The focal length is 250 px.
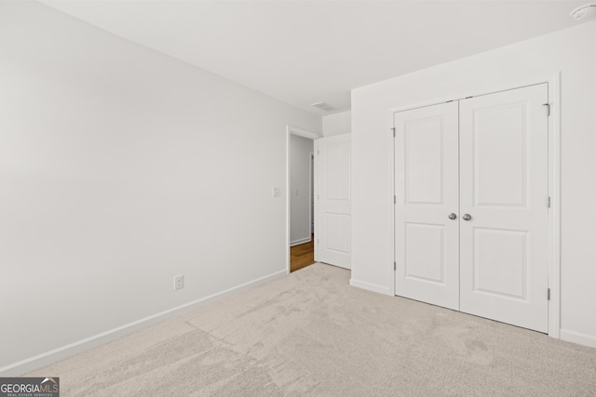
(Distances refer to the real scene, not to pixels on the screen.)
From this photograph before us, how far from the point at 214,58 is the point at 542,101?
2954 millimetres

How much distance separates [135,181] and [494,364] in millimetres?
3111

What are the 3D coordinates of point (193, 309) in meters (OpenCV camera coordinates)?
(-1.09, 1.15, 2.64)

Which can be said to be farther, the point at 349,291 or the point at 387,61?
the point at 349,291

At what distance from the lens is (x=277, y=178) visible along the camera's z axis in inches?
142

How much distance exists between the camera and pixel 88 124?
1.95 meters

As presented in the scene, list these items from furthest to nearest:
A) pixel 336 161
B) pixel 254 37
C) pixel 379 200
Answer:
1. pixel 336 161
2. pixel 379 200
3. pixel 254 37

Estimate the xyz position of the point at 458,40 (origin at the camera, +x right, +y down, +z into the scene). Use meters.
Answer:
(1.39, -1.37, 2.20)

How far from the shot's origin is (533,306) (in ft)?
7.22

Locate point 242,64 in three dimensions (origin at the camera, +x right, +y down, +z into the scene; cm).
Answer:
(-57, -138, 261)

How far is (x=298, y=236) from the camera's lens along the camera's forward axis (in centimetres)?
589

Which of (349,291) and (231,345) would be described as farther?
(349,291)

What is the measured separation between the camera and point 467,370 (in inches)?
67.2

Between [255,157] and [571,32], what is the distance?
3109mm

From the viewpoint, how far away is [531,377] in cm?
164

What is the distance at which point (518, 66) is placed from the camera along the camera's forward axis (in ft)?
7.32

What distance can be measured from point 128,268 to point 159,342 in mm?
674

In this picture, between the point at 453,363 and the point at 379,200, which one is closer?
the point at 453,363

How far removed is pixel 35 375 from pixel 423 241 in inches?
133

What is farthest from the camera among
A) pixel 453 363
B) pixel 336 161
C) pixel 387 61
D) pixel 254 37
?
pixel 336 161

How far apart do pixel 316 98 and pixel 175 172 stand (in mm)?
2121

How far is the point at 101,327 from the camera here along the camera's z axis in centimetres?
204

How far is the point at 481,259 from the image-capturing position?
2445 millimetres
